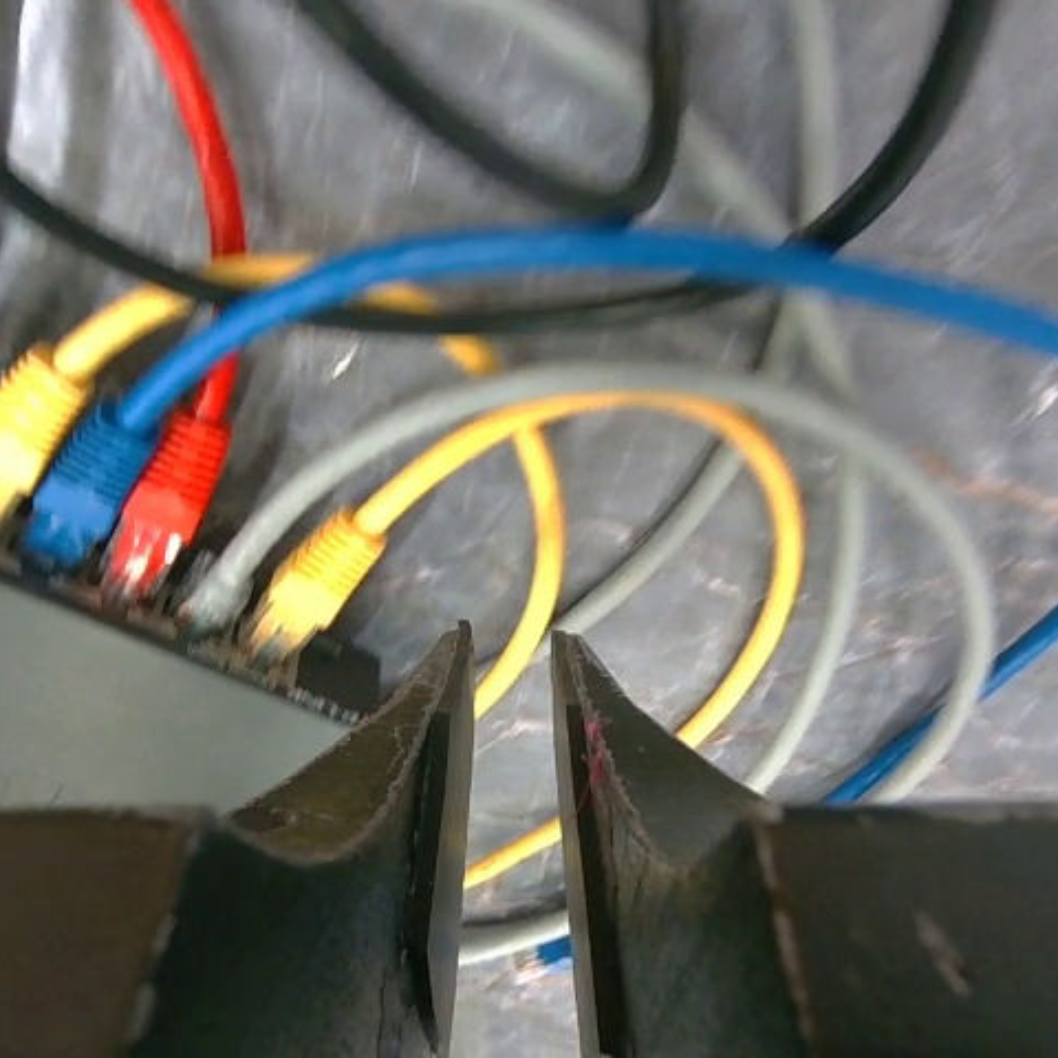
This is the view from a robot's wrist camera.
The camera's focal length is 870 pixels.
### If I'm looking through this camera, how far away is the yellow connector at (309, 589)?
~16.5 centimetres

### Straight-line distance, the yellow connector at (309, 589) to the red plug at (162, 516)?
~3.0 centimetres

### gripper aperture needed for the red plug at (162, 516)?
~1.2 centimetres

